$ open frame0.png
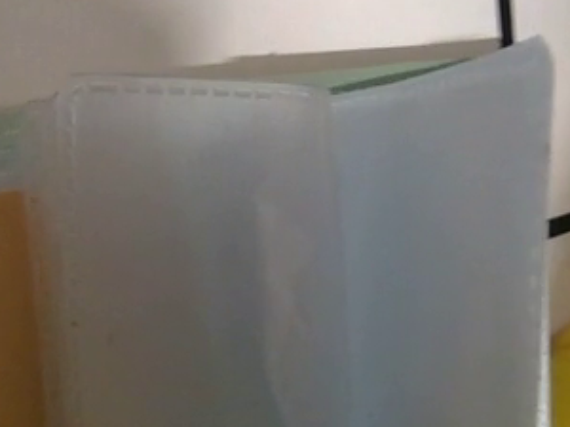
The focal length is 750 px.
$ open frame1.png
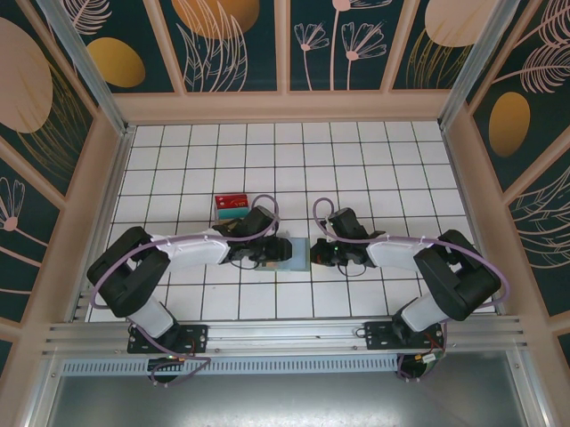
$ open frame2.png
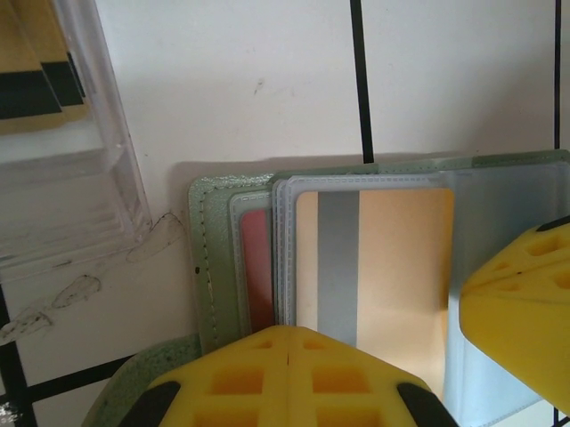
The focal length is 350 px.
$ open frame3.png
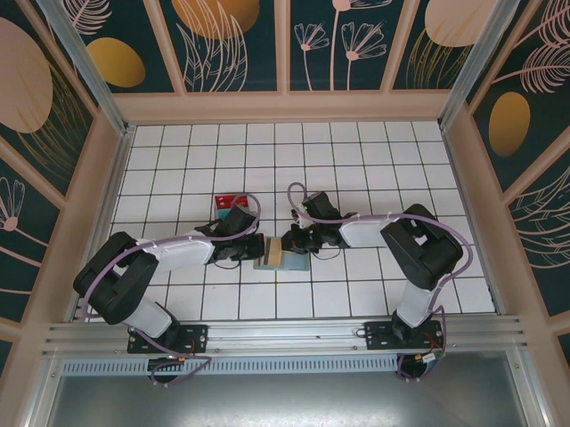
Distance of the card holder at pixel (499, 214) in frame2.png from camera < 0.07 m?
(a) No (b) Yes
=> a
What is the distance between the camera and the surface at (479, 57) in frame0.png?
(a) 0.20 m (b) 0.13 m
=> b
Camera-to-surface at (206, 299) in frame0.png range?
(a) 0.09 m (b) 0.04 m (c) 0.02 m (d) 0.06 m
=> a
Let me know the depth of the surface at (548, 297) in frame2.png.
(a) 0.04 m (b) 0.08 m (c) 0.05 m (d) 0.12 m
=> b
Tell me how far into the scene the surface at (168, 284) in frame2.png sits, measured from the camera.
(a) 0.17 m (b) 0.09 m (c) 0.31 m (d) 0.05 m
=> b
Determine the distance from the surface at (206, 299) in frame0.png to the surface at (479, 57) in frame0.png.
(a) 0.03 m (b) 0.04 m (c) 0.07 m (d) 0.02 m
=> c
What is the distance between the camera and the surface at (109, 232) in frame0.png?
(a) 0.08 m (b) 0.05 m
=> a
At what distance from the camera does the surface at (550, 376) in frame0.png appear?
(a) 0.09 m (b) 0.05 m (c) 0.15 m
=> c
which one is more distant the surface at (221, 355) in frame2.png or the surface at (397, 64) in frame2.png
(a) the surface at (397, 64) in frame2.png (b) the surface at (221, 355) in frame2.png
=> a
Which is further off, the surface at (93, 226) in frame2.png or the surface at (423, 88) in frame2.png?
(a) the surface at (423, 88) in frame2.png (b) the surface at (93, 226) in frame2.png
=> a
